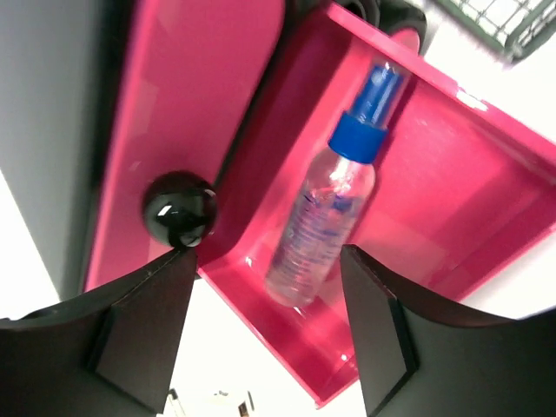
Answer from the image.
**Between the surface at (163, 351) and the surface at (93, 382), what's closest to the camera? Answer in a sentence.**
Pretty sure it's the surface at (93, 382).

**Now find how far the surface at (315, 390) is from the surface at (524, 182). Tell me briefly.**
Approximately 5.8 inches.

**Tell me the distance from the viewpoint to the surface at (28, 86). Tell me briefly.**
5.3 inches.

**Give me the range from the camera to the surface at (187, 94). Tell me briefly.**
Roughly 4.4 inches.

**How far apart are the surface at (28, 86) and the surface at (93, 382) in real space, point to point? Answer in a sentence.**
My estimate is 4.8 inches.

